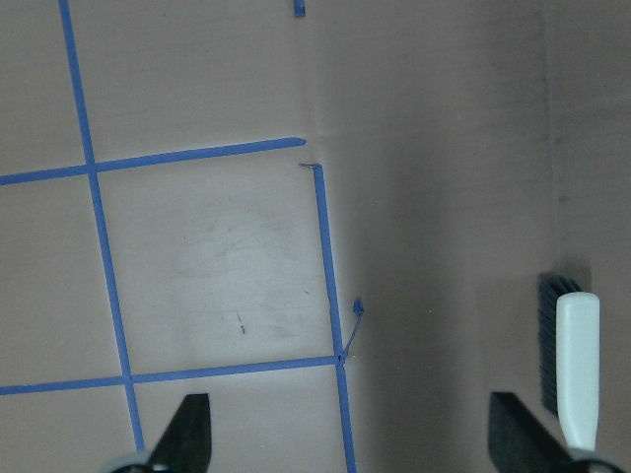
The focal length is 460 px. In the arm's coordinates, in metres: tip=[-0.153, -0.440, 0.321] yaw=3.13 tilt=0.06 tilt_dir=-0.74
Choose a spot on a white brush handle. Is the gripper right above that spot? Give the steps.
White brush handle: at (577, 307)
Spot straight below the gripper: (345, 268)
Gap right in the picture ≈ 0.215 m
Gap up in the picture ≈ -0.034 m
Picture right, in the arm's axes = (cos(yaw), sin(yaw)) = (cos(3.13), sin(3.13)) = (-1.000, 0.012)
Picture up, in the arm's axes = (-sin(yaw), cos(yaw)) = (-0.012, -1.000)
Move = gap right × picture right + gap up × picture up = 0.215 × (-1.000, 0.012) + (-0.034) × (-0.012, -1.000) = (-0.215, 0.037) m
Target = tip + move = (-0.153, -0.440) + (-0.215, 0.037) = (-0.368, -0.403) m
Length of the move = √((-0.215)² + 0.037²) = 0.218 m
Lined up (within 0.02 m)? 0.218 ≥ 0.02, so no
